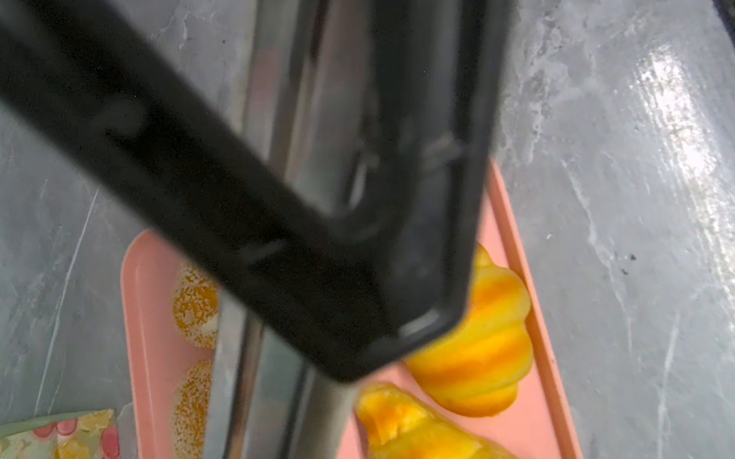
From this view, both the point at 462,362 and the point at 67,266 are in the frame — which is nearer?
the point at 462,362

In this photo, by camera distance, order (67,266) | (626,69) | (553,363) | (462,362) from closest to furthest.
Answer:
1. (462,362)
2. (553,363)
3. (626,69)
4. (67,266)

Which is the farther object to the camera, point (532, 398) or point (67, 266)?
point (67, 266)

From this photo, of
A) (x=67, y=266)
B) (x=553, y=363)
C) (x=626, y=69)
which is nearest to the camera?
(x=553, y=363)

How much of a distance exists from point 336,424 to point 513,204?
0.752ft

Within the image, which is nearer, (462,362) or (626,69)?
(462,362)

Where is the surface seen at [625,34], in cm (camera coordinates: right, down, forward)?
(12.6, -9.2, 27.1)

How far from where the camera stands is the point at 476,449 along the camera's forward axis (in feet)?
0.776

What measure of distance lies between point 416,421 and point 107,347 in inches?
9.76

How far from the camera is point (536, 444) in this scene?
0.254m

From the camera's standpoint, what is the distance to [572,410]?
25.5 centimetres

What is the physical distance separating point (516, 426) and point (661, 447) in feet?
0.195

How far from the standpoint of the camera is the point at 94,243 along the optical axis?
0.345 meters

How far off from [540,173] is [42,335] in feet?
1.311

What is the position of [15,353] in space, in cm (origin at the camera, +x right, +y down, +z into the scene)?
(-32.1, 10.7, 35.6)

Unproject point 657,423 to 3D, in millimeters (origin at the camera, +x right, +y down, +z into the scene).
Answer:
(131, 86, 247)

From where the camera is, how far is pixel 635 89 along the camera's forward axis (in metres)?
0.267

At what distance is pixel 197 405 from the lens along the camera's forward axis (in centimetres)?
25.3

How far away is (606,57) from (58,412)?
17.59 inches

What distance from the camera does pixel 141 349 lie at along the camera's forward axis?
0.315 m

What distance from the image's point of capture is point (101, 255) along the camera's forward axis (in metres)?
0.343

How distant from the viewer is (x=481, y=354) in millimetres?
226

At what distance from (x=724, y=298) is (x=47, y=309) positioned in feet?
1.482
